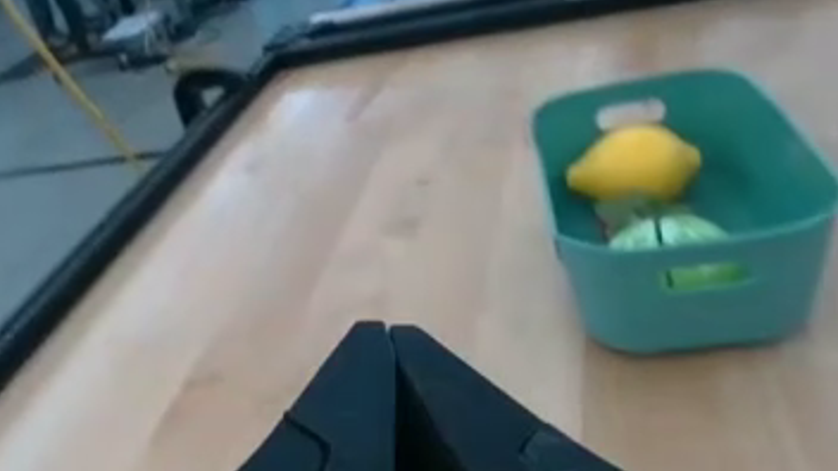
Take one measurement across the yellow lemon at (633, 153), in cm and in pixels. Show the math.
Physical size ≈ 3.4 cm
Endpoints: (632, 192), (634, 126)
Size in the image = √((634 − 632)² + (192 − 126)²) = 66 px
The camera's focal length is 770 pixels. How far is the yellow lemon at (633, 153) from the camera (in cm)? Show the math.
Depth = focal length × physical size / size in the image = 770 × 3.4 / 66 = 39.7 cm
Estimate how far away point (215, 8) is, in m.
4.207
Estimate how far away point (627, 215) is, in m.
0.360
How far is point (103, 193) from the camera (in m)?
2.712
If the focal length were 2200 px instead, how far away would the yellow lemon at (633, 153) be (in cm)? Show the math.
Depth = focal length × physical size / size in the image = 2200 × 3.4 / 66 = 113.3 cm
